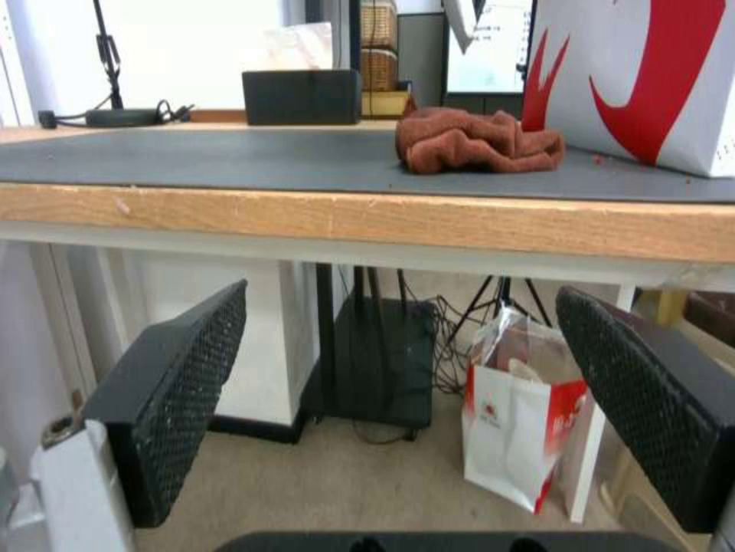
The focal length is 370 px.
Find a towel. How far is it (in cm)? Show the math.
Position in the image: (437, 139)
Edges: (396, 141), (562, 138)
Apparent span = √((562 - 396)² + (141 - 138)²) = 166 px
Real span ≈ 13.1 cm
Depth = focal length × real span / apparent span = 370 × 13.1 / 166 = 29.2 cm
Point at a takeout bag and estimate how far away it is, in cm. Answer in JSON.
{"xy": [524, 392], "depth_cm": 92.7}
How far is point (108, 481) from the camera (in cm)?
6.0
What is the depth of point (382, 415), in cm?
115.2
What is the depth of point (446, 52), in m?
2.199
